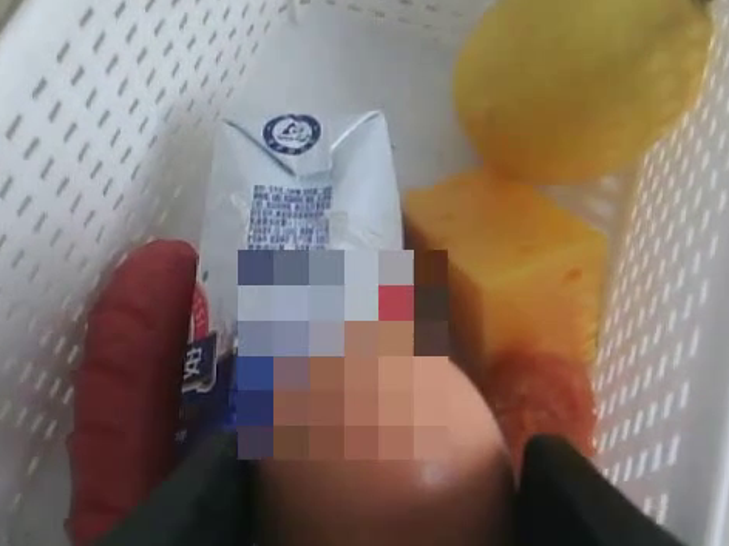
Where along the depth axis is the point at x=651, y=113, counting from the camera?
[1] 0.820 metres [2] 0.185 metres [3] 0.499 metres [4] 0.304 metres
[2] 0.185 metres
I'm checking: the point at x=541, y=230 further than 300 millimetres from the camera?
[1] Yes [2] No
[2] No
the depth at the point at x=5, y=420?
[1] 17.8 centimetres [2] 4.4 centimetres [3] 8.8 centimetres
[1] 17.8 centimetres
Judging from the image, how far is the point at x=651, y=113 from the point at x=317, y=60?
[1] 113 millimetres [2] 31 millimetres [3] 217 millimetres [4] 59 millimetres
[1] 113 millimetres
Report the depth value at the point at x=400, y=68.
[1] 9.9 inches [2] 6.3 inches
[1] 9.9 inches
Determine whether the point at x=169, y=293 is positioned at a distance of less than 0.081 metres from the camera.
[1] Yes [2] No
[2] No
